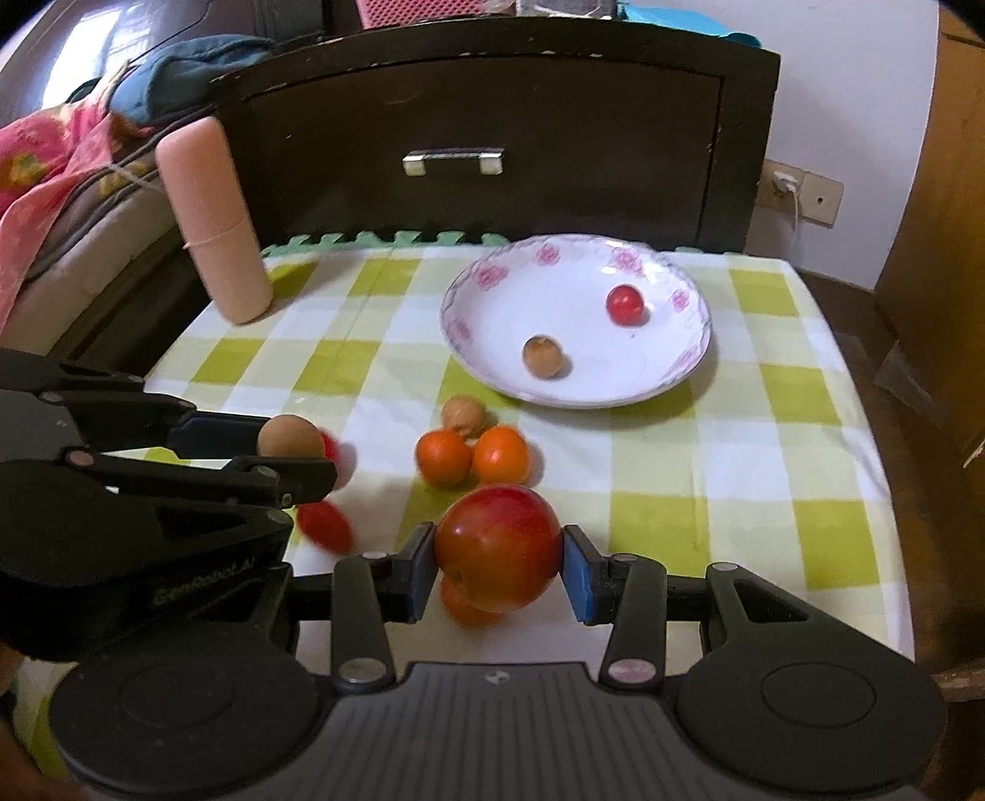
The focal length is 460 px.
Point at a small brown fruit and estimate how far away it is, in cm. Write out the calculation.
Pixel: (542, 356)
Edge pixels: (527, 341), (558, 372)
Size in pixels = sqrt((558 - 527)^2 + (372 - 341)^2) = 44 px
Actual size ≈ 2.8 cm
Distance = focal length * actual size / size in pixels = 460 * 2.8 / 44 = 29.3 cm
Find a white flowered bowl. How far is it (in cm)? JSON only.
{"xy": [493, 309], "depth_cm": 33.7}
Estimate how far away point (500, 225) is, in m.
0.420
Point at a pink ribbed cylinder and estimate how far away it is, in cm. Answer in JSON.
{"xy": [213, 222], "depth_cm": 29.1}
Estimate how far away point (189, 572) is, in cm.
7.5
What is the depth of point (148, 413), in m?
0.131
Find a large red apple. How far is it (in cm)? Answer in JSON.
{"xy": [499, 546], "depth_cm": 12.3}
